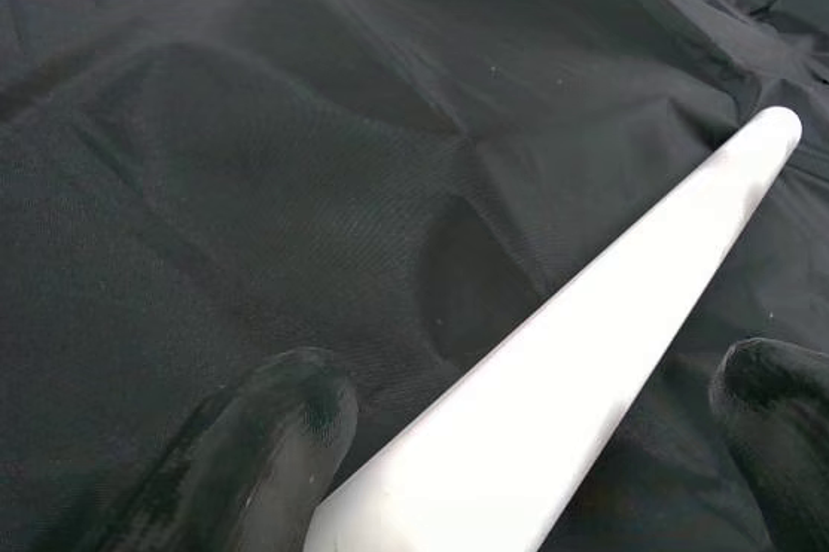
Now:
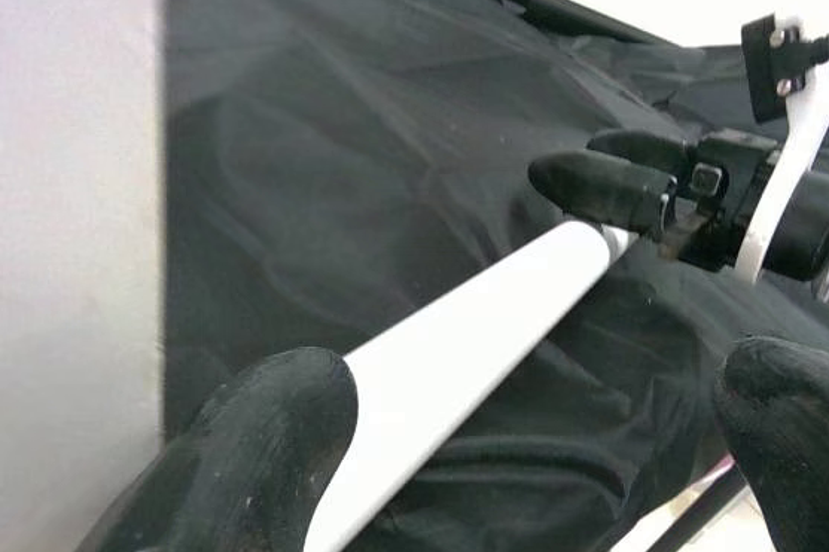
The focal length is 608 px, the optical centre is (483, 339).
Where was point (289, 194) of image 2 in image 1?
[256, 197]
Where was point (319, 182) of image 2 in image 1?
[301, 172]
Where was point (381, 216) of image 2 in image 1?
[390, 220]
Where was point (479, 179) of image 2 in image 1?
[529, 145]
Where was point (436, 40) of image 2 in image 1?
out of view
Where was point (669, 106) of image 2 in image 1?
[769, 14]
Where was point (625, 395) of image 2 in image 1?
[747, 484]
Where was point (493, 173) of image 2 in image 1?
[547, 133]
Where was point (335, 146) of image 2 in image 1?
[329, 112]
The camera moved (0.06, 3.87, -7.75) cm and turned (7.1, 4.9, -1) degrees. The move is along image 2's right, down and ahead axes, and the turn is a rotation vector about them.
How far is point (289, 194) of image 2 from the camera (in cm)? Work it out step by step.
Match in image 1: (256, 197)
Lens distortion: small
Corrected for the turn = (256, 197) rotated by (-7.1, -4.9, 1) degrees = (202, 267)
Parallax in x = 202 - 289 = -87 px
Pixels from centre = 202 - 483 = -281 px
Depth = (focal length * move right - pixels from centre * move ahead) / parallax = (608 * 0.06 - (-281) * (-7.75)) / (-87) = (36.48 - 2177.75) / (-87) = -2141.27 / (-87) = 24.6 cm
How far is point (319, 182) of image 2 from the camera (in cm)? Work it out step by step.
Match in image 1: (301, 172)
Lens distortion: small
Corrected for the turn = (301, 172) rotated by (-7.1, -4.9, 1) degrees = (251, 244)
Parallax in x = 251 - 319 = -68 px
Pixels from centre = 251 - 483 = -232 px
Depth = (focal length * move right - pixels from centre * move ahead) / parallax = (608 * 0.06 - (-232) * (-7.75)) / (-68) = (36.48 - 1798) / (-68) = -1761.52 / (-68) = 25.9 cm
